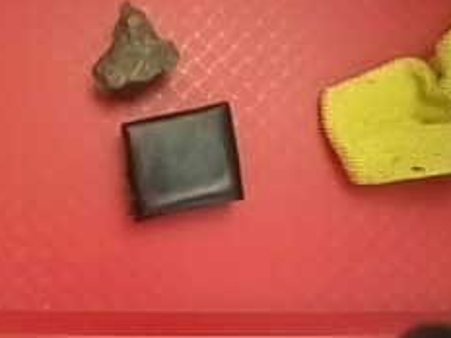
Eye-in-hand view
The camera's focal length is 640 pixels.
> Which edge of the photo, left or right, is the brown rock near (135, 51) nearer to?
left
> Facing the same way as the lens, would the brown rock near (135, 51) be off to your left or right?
left
